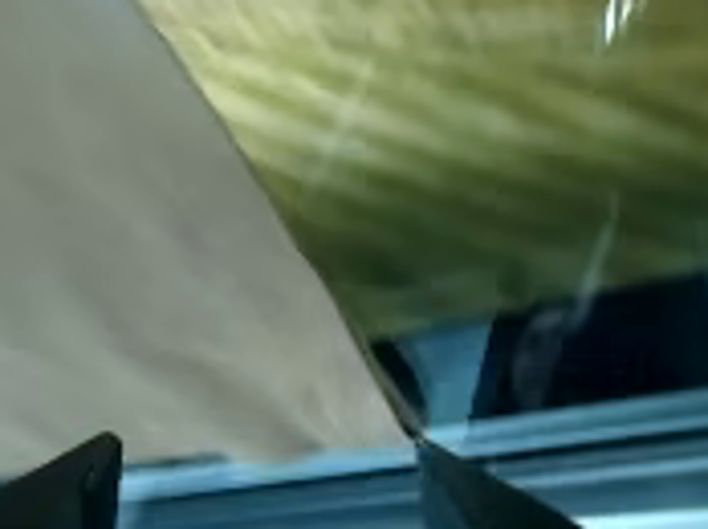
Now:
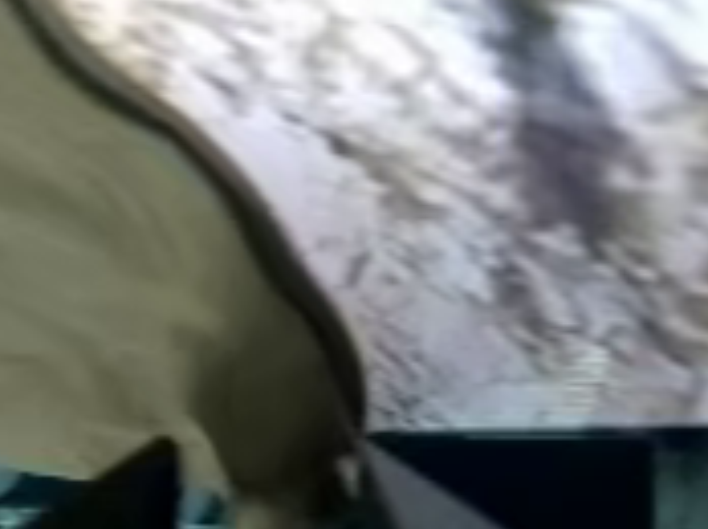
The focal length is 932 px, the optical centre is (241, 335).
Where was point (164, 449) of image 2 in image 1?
on the gripper
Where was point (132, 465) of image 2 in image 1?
on the gripper
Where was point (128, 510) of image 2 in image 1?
on the gripper
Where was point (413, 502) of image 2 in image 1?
on the gripper
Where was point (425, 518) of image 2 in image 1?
on the gripper
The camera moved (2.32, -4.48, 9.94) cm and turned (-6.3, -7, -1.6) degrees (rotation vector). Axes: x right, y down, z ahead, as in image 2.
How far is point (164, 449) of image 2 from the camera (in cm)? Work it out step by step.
Match in image 1: it moves with the camera, so can't triangulate
Depth by eye ≈ 15.7 cm
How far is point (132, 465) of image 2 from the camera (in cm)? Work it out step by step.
Match in image 1: it moves with the camera, so can't triangulate
Depth by eye ≈ 14.8 cm
